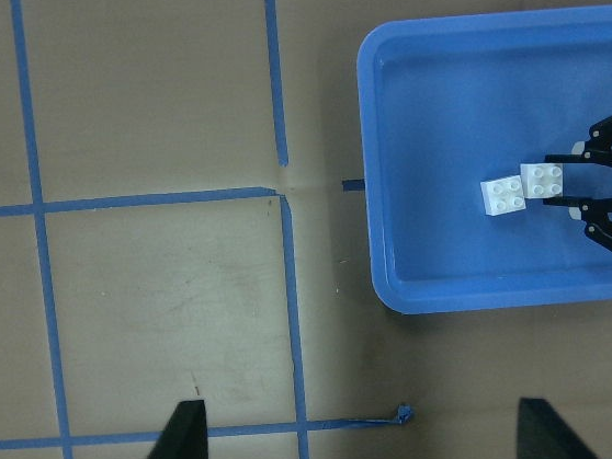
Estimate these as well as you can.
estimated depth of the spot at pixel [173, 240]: 0.504 m
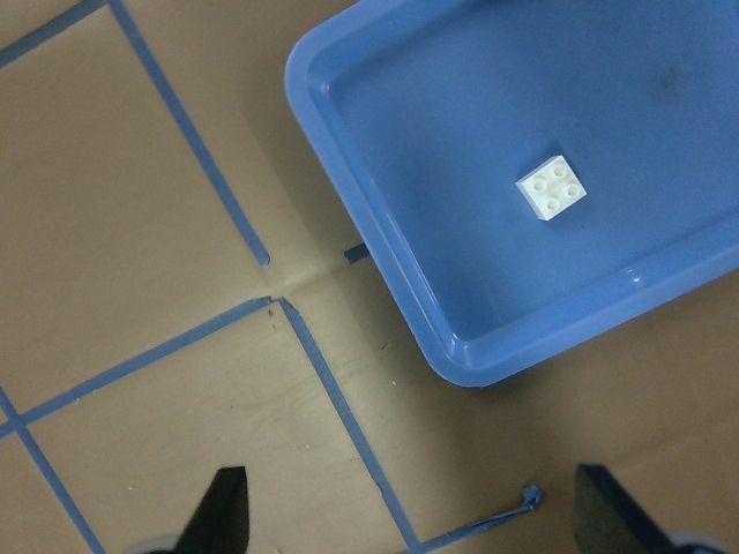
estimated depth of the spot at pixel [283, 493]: 0.431 m
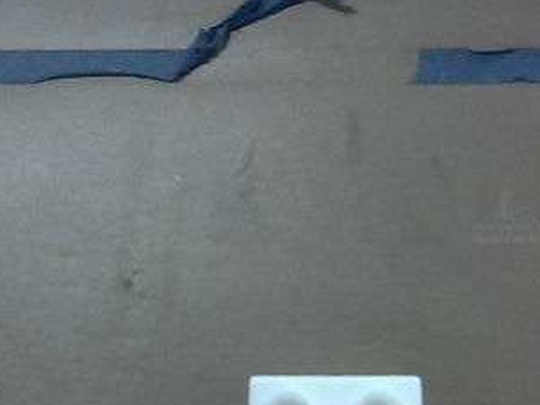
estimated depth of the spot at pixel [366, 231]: 0.186 m
